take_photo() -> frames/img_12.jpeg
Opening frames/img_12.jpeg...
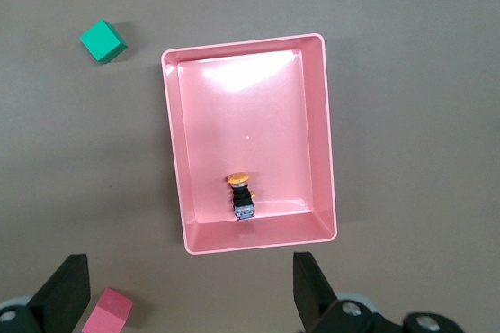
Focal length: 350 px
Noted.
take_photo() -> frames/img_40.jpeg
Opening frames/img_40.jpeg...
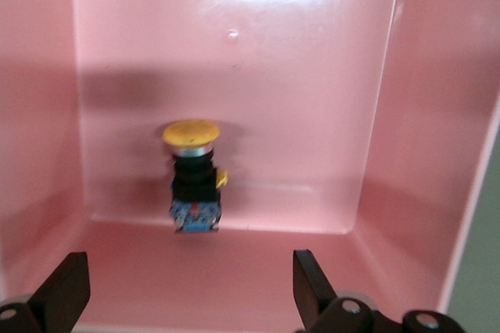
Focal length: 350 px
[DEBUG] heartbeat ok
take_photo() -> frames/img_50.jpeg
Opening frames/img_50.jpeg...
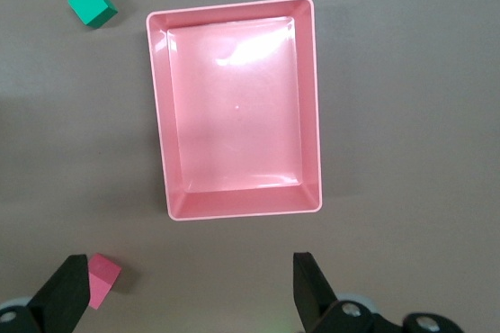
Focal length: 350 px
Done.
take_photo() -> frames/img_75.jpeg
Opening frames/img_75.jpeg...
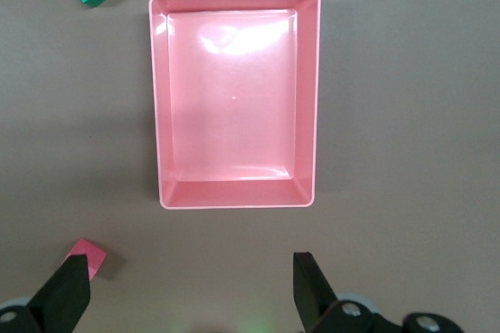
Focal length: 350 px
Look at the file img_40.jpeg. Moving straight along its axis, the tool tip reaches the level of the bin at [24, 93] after 0.039 m.
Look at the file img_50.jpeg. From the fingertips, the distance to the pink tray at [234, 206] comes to 0.418 m.
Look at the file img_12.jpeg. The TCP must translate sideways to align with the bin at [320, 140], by 0.188 m to the right.
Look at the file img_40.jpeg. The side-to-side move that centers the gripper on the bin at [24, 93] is 0.095 m to the left.
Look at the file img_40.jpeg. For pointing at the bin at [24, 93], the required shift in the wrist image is up.
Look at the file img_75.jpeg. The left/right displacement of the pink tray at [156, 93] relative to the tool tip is 0.072 m to the left.
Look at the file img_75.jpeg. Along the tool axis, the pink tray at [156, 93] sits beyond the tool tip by 0.375 m.
